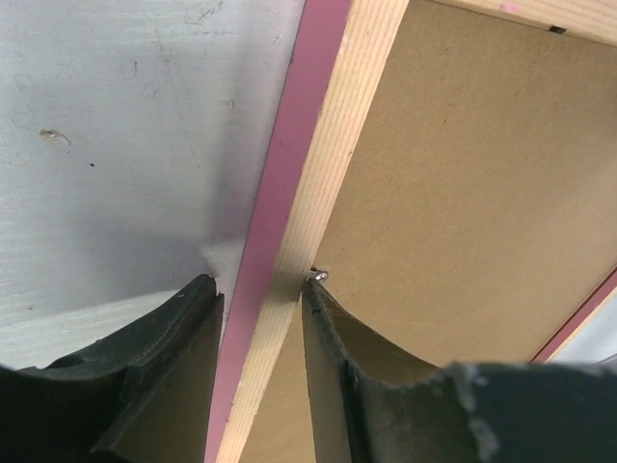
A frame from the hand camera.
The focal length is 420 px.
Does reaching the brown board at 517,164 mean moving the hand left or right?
Right, I think.
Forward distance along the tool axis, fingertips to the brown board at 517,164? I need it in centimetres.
About 5.4 centimetres along the axis.
